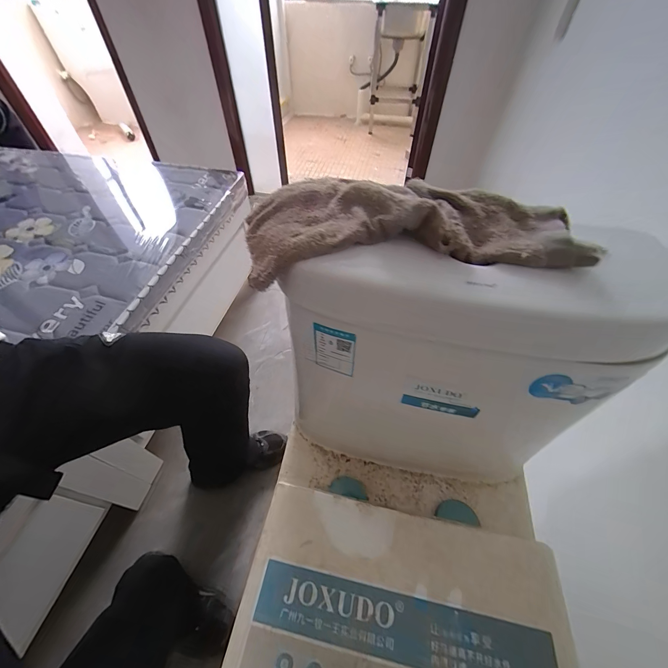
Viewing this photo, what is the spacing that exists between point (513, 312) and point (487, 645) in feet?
1.16

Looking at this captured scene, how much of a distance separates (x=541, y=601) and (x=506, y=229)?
411 millimetres

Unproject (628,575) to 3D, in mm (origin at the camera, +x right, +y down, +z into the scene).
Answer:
(488, 401, 491)

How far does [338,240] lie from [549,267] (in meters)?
0.18

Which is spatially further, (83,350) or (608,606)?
(608,606)

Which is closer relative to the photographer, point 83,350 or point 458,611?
point 458,611

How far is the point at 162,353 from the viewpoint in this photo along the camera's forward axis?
0.48 metres

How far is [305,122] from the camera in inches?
95.17

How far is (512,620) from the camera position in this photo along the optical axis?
0.32 meters

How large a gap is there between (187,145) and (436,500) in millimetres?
1947

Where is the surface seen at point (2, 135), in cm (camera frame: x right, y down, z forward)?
(-136.8, -82.0, 122.4)

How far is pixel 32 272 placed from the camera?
0.67 m

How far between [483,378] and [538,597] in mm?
280

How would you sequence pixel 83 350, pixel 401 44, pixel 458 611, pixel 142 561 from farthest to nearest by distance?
pixel 401 44, pixel 142 561, pixel 83 350, pixel 458 611

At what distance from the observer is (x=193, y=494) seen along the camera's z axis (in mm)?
806

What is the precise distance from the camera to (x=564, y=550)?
0.55 meters

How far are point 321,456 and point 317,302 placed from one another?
31.1 centimetres

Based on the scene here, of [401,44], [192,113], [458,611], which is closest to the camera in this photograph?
[458,611]

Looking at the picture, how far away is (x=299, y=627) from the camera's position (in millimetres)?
315

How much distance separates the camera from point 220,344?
0.54 m

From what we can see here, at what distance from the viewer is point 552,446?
57.6 centimetres

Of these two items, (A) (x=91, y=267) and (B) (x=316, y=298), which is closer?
(B) (x=316, y=298)

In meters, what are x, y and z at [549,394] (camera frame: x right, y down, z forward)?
(0.203, 0.057, 0.279)
